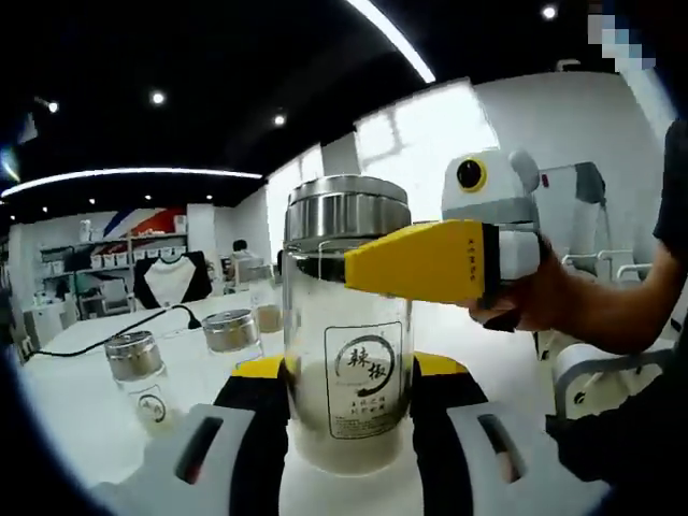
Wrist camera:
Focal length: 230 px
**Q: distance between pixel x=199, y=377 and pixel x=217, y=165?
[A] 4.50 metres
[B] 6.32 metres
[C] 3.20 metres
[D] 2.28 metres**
A

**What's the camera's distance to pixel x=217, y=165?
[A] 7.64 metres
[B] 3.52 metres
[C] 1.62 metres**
B

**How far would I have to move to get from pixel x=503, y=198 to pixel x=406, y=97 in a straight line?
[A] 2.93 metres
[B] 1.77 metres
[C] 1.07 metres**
A

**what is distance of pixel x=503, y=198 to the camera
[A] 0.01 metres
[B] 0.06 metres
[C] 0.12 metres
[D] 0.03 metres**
C

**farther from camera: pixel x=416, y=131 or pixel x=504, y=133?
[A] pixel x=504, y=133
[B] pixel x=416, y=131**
B

